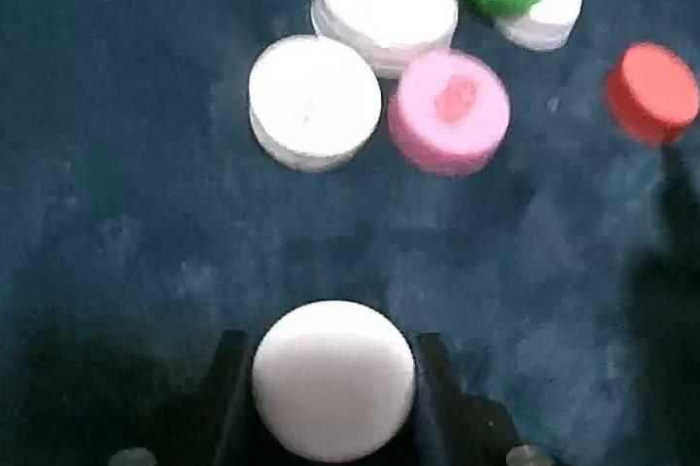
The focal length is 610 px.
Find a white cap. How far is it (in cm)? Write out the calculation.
Position in the image: (333, 380)
Edges: (333, 301), (333, 463)
Apparent span = 463 − 301 = 162 px
Actual span ≈ 3.1 cm
Depth = focal length × actual span ÷ apparent span = 610 × 3.1 ÷ 162 = 11.7 cm
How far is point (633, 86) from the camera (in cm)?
16.2
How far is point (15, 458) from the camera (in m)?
0.105
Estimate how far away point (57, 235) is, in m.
0.125
